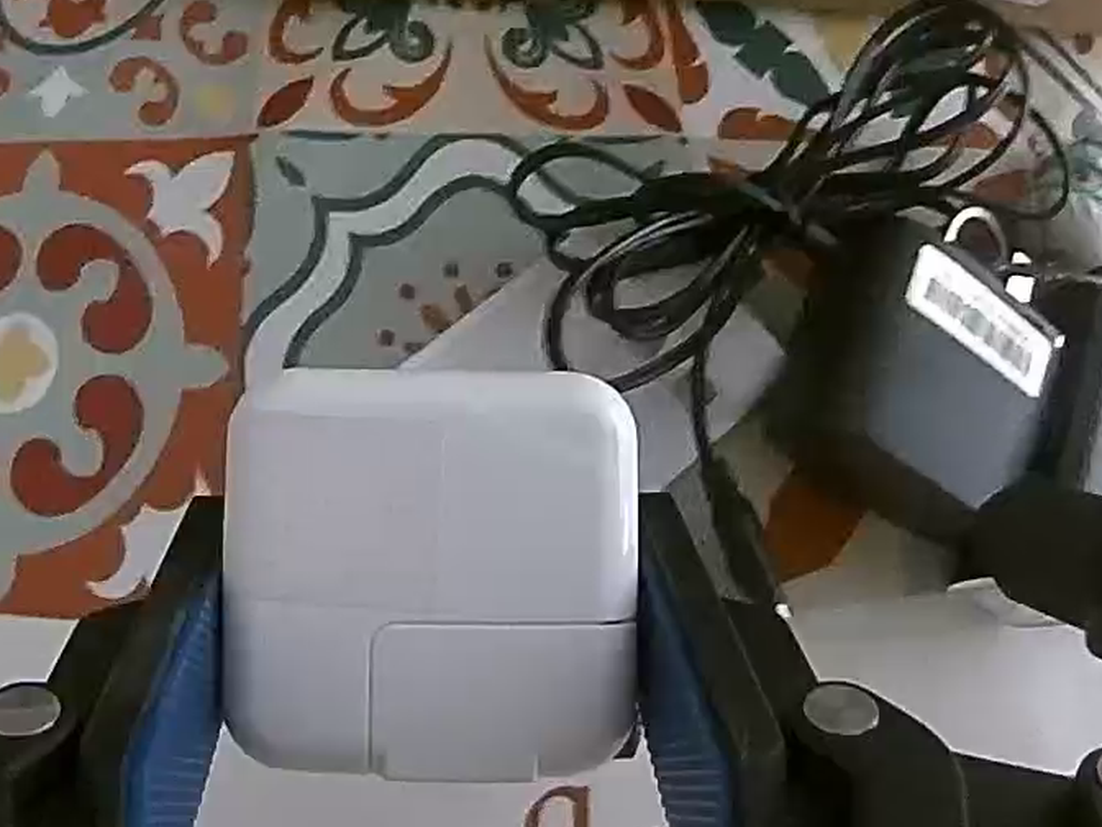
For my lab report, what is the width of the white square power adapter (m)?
0.043

